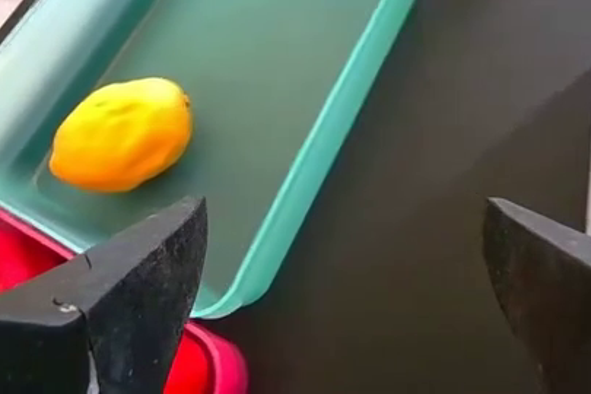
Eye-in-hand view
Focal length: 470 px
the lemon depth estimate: 0.232 meters
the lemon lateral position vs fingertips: left 0.100 meters
